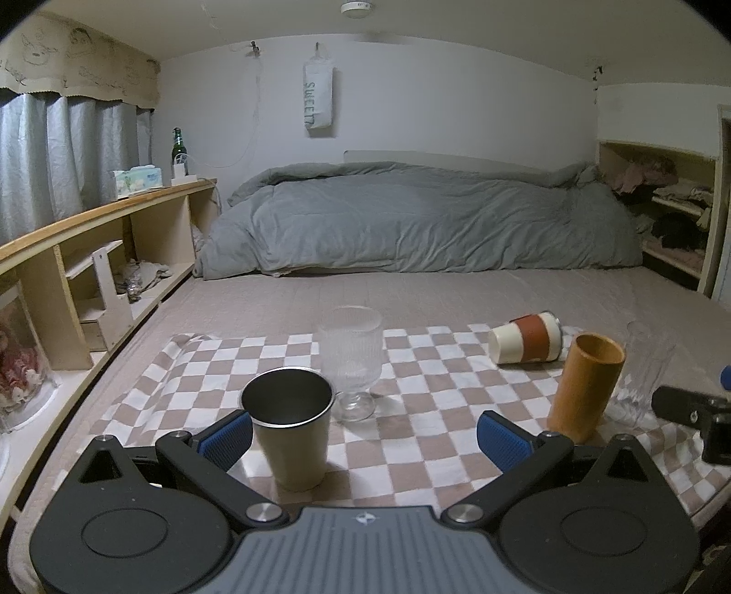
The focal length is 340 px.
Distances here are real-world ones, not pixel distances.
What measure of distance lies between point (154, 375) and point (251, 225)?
668 mm

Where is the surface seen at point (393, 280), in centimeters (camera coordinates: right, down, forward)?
(9.2, -16.5, 105.9)

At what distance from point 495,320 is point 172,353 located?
0.73 m

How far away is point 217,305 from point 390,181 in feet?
2.64

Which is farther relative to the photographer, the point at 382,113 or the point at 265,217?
the point at 382,113

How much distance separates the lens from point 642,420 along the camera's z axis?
0.35m

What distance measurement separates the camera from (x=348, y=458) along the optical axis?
1.141 feet

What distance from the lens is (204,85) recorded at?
1060 millimetres

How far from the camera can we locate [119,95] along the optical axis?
2.509 feet

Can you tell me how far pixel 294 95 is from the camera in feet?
3.77

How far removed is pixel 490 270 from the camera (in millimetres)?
1147

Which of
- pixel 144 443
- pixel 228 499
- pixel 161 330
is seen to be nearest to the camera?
pixel 228 499

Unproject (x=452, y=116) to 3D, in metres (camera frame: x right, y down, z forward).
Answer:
(0.390, -0.959, 1.258)

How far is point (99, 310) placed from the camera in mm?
554

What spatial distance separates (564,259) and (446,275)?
0.54 meters

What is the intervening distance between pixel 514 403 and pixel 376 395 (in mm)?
186

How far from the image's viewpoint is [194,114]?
1.11 meters

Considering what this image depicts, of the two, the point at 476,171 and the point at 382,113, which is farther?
the point at 476,171

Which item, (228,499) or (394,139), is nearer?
(228,499)

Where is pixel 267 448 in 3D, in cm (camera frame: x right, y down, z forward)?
(-8.4, 9.9, 27.7)

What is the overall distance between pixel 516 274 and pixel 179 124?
1.51 meters

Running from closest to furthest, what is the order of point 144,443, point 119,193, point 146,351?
point 144,443 → point 146,351 → point 119,193

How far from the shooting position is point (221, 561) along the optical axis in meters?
0.04
